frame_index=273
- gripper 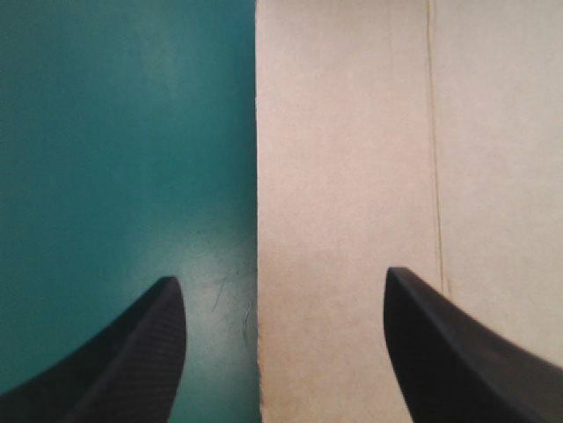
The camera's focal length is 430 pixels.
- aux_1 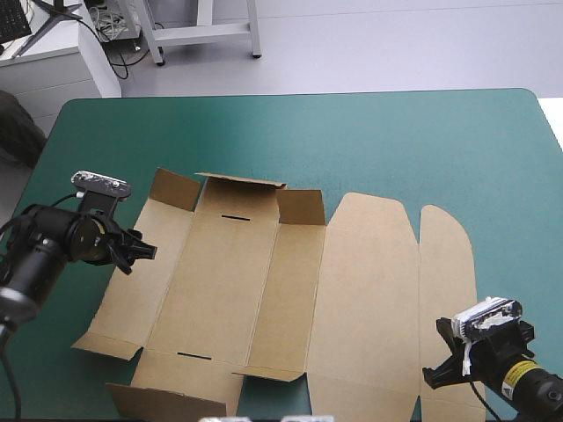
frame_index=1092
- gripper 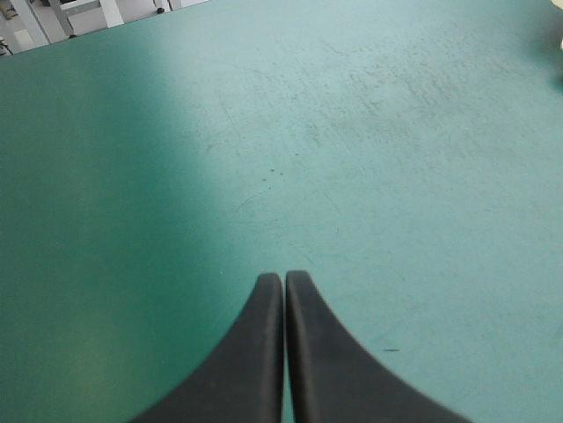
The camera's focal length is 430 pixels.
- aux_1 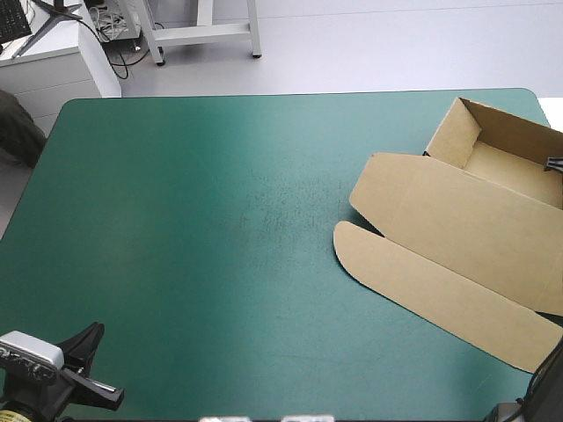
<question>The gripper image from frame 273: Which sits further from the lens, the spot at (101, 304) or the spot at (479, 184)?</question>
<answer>Of the spot at (479, 184) and the spot at (101, 304), the one sitting further away is the spot at (101, 304).</answer>
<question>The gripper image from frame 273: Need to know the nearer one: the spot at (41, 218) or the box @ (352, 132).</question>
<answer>Between the spot at (41, 218) and the box @ (352, 132), the lens is nearest to the box @ (352, 132).</answer>
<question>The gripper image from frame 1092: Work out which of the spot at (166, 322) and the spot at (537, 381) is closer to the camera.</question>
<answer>Between the spot at (166, 322) and the spot at (537, 381), the lens is nearest to the spot at (537, 381).</answer>
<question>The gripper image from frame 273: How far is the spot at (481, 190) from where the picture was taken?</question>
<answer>Looking through the camera, the spot at (481, 190) is about 246 millimetres away.</answer>
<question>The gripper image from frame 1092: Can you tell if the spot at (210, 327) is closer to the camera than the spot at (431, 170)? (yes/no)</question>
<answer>yes</answer>
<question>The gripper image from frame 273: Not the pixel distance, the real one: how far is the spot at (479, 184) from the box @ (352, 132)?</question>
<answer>In the real scene, the spot at (479, 184) and the box @ (352, 132) are separated by 77 millimetres, point to point.</answer>
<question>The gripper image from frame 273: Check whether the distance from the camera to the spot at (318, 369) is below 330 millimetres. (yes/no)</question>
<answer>yes</answer>
